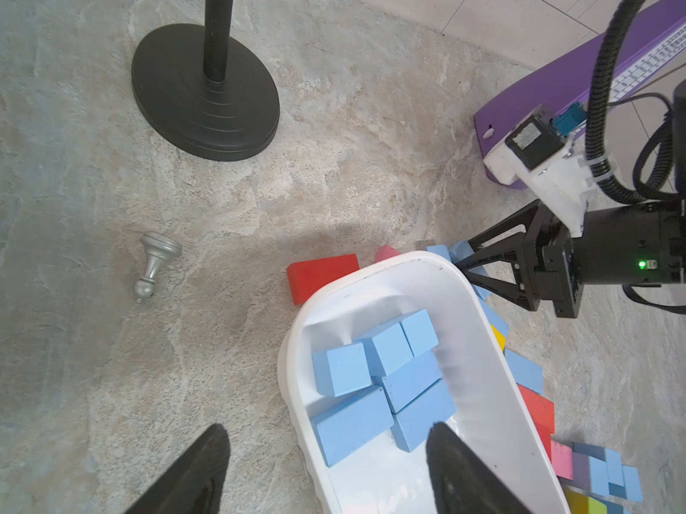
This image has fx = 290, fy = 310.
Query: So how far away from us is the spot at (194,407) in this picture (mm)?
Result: The spot at (194,407) sits about 171 mm away.
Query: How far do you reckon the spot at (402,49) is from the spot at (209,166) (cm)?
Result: That's roughly 31.0 cm.
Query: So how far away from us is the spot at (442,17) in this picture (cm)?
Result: Maybe 45.4 cm.
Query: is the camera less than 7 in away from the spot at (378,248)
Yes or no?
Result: No
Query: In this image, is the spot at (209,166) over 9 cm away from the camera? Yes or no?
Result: Yes
